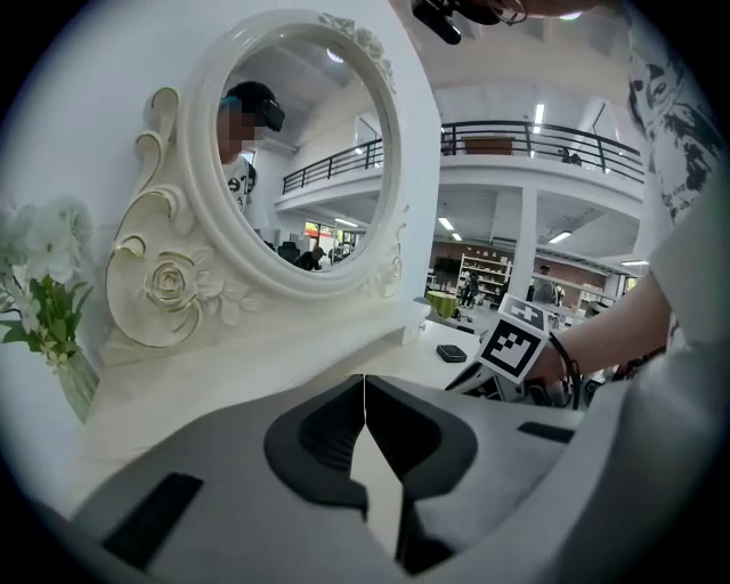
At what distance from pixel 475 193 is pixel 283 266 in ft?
11.828

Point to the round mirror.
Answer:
(302, 159)

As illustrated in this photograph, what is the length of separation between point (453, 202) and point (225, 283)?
4453 mm

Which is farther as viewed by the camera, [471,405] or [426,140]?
[426,140]

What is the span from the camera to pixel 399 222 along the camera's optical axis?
49.7 centimetres

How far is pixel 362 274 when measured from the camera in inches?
16.30

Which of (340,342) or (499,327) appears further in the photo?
(340,342)

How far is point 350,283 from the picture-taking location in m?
0.386

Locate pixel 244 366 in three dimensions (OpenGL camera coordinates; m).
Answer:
(-0.147, -0.093, -0.180)

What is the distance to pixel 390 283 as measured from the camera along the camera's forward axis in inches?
21.29

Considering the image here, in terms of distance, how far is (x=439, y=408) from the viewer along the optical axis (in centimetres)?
6.3

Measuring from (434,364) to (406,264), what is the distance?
16.33 inches

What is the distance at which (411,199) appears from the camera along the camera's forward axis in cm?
51.8

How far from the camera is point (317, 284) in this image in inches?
12.17

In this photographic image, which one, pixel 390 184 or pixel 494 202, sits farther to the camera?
pixel 494 202

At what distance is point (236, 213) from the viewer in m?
0.175

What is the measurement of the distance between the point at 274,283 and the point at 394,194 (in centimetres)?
41.4

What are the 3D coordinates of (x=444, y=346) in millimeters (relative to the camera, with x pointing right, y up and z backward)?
(231, -153, -450)
